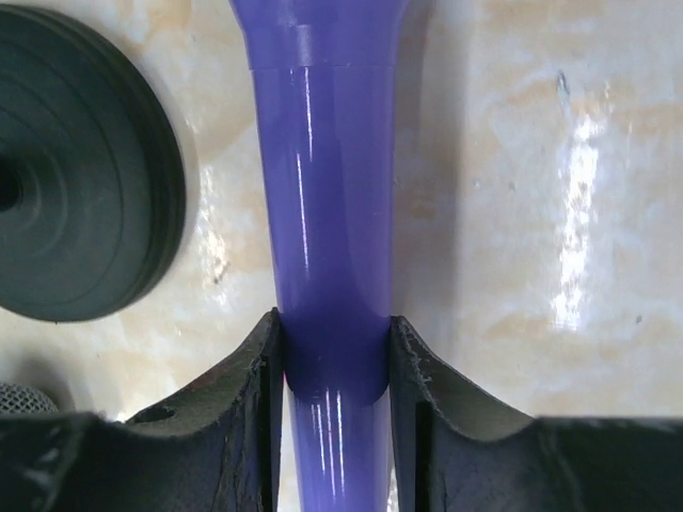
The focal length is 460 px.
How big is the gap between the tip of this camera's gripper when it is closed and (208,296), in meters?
0.054

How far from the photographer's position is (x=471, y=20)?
0.123 meters

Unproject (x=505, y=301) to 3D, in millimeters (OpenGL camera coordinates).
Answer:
(52, -14, -144)

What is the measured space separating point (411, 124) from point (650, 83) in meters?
0.063

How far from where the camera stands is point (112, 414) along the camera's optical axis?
0.202m

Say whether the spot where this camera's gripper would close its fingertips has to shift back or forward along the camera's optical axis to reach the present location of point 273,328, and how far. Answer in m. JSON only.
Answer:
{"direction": "back", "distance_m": 0.022}

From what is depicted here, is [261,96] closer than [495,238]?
Yes

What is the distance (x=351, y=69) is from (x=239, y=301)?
0.097 meters

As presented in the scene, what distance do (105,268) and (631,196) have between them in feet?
0.541

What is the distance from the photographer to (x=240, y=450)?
7.9cm

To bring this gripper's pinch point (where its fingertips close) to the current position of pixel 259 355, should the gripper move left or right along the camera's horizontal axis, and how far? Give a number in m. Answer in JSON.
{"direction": "left", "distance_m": 0.019}

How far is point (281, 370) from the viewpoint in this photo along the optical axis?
4.97 inches

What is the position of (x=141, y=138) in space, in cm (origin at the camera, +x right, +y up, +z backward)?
(-6.2, 3.6, -14.4)

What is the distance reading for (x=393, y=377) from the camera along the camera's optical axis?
0.129 metres

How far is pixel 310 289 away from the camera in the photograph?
4.67 inches

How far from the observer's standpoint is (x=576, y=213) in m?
0.131

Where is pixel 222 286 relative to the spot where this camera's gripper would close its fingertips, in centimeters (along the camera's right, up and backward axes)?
(-4.3, 1.1, -1.9)

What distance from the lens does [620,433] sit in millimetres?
33

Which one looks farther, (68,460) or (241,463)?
(241,463)

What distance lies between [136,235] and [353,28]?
0.320ft

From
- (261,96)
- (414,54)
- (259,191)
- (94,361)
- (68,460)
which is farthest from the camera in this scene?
(94,361)

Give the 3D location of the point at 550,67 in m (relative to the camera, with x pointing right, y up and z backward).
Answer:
(0.056, 0.050, -0.122)

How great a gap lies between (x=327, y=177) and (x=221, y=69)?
0.064 metres

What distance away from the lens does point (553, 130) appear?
4.96 inches

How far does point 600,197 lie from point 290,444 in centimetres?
14.2

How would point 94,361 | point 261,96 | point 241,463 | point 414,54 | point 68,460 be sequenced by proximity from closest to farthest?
point 68,460
point 241,463
point 261,96
point 414,54
point 94,361

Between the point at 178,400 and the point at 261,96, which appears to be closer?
the point at 178,400
